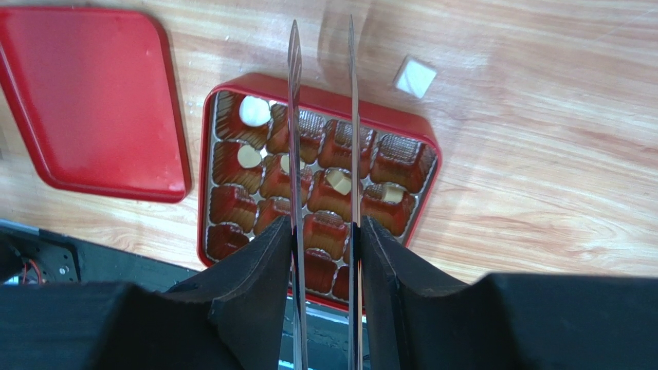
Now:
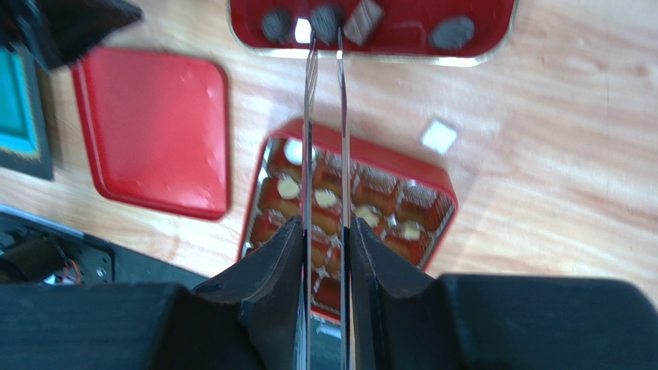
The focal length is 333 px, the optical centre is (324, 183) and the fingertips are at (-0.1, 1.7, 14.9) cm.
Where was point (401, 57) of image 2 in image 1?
out of view
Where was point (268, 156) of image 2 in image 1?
[217, 118]
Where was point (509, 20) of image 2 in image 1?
out of view
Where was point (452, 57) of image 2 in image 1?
out of view
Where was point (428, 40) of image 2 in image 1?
out of view
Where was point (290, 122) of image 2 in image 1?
[243, 78]
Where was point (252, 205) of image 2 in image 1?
[206, 178]
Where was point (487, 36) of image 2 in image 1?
out of view
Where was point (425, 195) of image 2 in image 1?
[406, 150]
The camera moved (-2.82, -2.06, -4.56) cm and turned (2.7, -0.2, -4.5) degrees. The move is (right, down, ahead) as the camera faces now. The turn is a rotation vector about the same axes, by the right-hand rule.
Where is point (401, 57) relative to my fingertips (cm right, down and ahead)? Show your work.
In image 1: out of view, so can't triangulate
Estimated depth ≈ 28.5 cm
Right of the camera = (x − centre x) × depth ÷ focal length = (401 − 324) × 28.5 ÷ 333 = 6.6 cm
Down from the camera = (y − centre y) × depth ÷ focal length = (57 − 183) × 28.5 ÷ 333 = -10.8 cm
From the fingertips = (right, down, depth) − fingertips = (6.6, -10.8, 28.5) − (-0.1, 1.7, 14.9) = (6.7, -12.5, 13.6) cm
Between the fingers? no
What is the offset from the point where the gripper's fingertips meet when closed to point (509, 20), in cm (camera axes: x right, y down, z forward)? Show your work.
In image 1: out of view, so can't triangulate
Estimated depth ≈ 25.4 cm
Right of the camera ≈ 14.3 cm
Down from the camera ≈ -12.7 cm
From the fingertips = (right, down, depth) − fingertips = (14.3, -12.7, 25.4) − (-0.1, 1.7, 14.9) = (14.4, -14.4, 10.5) cm
Between the fingers? no
